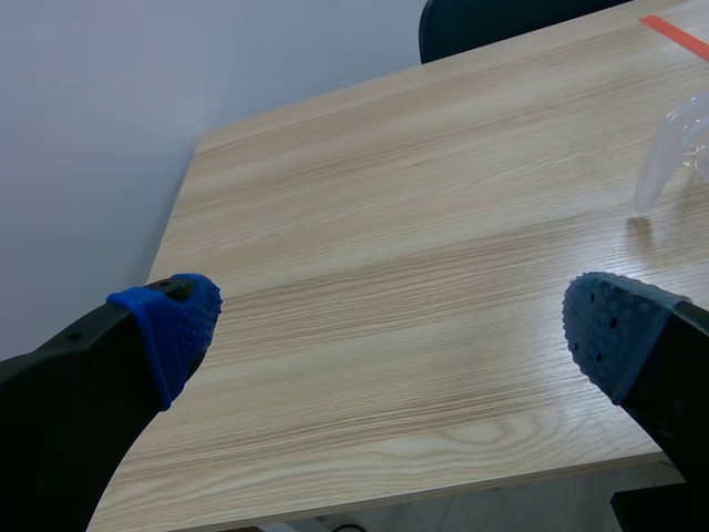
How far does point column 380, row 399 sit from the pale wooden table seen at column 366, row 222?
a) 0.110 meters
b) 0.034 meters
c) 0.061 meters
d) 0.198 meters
d) 0.198 meters

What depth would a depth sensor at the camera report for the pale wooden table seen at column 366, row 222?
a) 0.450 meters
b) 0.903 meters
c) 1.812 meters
a) 0.450 meters

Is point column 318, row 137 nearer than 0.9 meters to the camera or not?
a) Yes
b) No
a) Yes

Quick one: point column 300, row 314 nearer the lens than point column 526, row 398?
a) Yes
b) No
b) No

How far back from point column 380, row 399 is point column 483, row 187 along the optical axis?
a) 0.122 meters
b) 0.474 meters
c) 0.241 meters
a) 0.122 meters

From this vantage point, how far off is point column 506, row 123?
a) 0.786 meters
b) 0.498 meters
b) 0.498 meters

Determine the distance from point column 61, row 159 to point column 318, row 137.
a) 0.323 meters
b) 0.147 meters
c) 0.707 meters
a) 0.323 meters

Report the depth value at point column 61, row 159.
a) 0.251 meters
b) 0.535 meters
b) 0.535 meters

